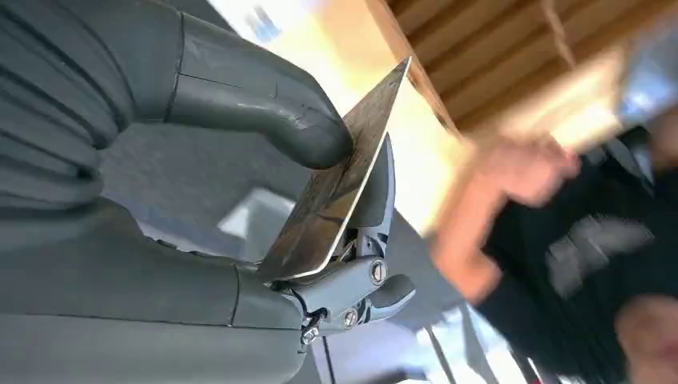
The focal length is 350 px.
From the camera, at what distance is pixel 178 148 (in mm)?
1276

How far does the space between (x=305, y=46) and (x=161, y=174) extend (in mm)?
1207

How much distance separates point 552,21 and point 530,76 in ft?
0.135

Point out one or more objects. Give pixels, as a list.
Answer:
- card (336, 189)

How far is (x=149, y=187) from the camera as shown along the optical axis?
1381 millimetres

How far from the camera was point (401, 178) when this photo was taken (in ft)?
1.713

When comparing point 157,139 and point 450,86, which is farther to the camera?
point 157,139

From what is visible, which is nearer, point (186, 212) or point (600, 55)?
point (600, 55)

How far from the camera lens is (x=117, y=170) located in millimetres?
1283

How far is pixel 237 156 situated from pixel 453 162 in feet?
3.370

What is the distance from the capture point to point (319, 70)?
360mm

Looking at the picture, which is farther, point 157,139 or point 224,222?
point 224,222

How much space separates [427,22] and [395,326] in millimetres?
3403

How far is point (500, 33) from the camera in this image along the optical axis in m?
0.259

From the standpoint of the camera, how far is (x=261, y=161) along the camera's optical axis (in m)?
1.418

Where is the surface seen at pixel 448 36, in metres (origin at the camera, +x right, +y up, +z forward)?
(0.083, 0.119, 0.260)

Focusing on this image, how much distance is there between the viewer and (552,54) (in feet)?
0.870

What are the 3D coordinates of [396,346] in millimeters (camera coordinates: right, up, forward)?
(630, -1694, 3852)
